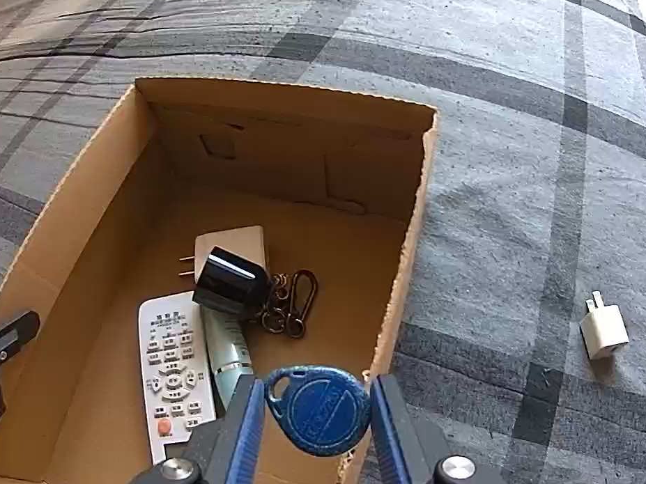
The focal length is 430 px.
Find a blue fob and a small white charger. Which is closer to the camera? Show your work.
Blue fob: pixel (319, 404), depth ≈ 11.9 cm
Small white charger: pixel (602, 329), depth ≈ 24.6 cm
Comparison: 11.9 < 24.6
Closer: blue fob
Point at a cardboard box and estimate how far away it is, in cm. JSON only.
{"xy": [331, 169], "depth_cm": 29.7}
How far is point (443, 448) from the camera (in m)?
0.088
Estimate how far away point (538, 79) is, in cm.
38.2
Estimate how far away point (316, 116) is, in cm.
25.7
